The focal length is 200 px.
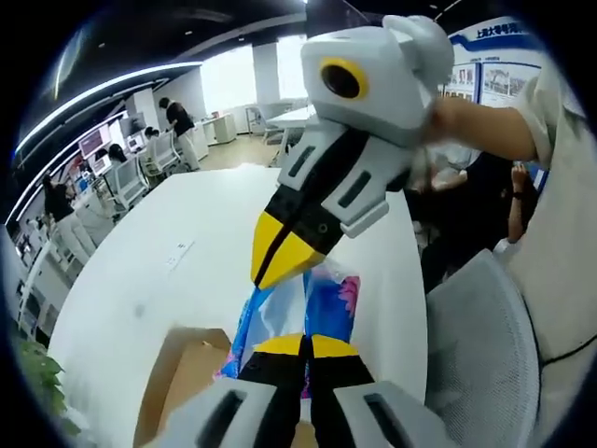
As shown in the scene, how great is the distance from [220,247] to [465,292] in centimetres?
52.7

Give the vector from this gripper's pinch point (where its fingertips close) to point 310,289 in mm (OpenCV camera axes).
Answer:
(4, -16, 19)

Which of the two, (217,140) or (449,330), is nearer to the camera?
(449,330)

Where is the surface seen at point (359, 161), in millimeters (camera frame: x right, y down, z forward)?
(31, -49, 108)

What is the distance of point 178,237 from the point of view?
0.487 m

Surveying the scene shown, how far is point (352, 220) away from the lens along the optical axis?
0.108 m

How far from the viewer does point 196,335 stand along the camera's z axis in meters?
0.222

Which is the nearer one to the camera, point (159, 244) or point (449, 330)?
point (449, 330)

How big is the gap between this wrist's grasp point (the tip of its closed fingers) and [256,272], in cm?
4.5

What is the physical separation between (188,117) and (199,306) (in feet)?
10.735

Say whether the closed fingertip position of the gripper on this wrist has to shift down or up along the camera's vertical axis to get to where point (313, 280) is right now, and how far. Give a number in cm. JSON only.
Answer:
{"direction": "up", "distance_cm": 2.2}

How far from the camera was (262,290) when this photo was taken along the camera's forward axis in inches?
5.65

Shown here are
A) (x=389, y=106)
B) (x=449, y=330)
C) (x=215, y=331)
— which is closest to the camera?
(x=389, y=106)

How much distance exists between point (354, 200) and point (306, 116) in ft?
7.327

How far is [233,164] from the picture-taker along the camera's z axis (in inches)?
108.10

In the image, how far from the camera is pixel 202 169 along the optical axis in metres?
2.765

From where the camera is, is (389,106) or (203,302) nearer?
(389,106)

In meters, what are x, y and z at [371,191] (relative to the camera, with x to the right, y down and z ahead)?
(0.036, -0.029, 0.104)

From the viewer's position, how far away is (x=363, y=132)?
0.108 meters

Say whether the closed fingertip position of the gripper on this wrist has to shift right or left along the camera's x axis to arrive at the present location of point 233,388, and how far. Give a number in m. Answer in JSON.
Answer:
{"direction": "left", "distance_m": 0.022}

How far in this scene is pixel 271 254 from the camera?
0.422 feet

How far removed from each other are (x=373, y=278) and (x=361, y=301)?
5.8cm

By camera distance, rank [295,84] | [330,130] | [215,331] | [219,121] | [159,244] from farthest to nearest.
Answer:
1. [219,121]
2. [295,84]
3. [159,244]
4. [215,331]
5. [330,130]

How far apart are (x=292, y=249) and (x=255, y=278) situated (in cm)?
3.6

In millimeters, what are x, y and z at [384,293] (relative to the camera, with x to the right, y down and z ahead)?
(145, 93, 342)

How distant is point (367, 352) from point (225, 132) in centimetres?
462.3

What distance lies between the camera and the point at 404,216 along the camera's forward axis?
1.657ft
